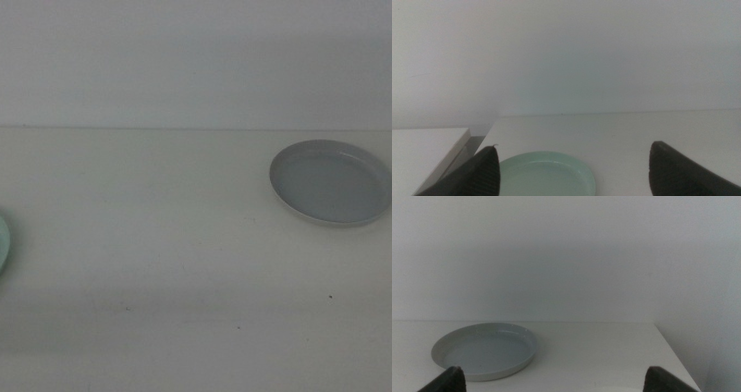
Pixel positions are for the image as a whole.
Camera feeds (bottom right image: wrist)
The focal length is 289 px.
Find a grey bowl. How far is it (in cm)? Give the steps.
Pixel: (486, 350)
Edge pixels: (431, 352), (536, 352)
Size in pixels = 536 - 431 = 105 px
Real size ≈ 18.8 cm
Depth = focal length × real size / size in pixels = 289 × 18.8 / 105 = 51.7 cm
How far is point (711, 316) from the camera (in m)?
0.635
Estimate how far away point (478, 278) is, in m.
0.627
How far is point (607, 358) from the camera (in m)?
0.518
